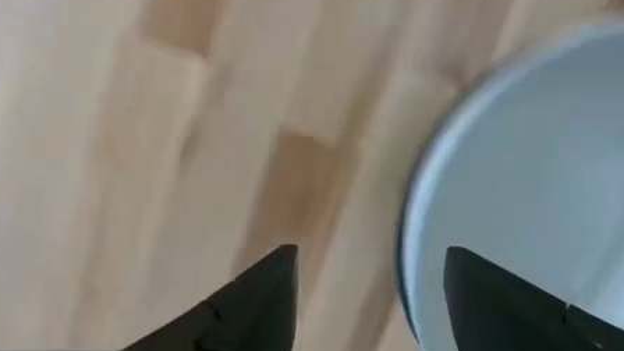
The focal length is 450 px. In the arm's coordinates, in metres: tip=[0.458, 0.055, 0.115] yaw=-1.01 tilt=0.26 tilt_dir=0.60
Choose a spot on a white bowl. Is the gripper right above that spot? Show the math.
White bowl: at (596, 177)
Where the gripper would land: (362, 206)
Gap right in the image ≈ 0.110 m
Gap up in the image ≈ 0.015 m
Image right, in the arm's axes = (cos(yaw), sin(yaw)) = (cos(-1.01), sin(-1.01)) = (0.532, -0.847)
Image up, in the arm's axes = (-sin(yaw), cos(yaw)) = (0.847, 0.532)
Move = gap right × image right + gap up × image up = 0.110 × (0.532, -0.847) + 0.015 × (0.847, 0.532) = (0.071, -0.085) m
New position = tip + move = (0.458, 0.055) + (0.071, -0.085) = (0.529, -0.030) m
Length of the move = √(0.071² + (-0.085)²) = 0.111 m
Lined up (within 0.02 m)? 0.111 ≥ 0.02, so no
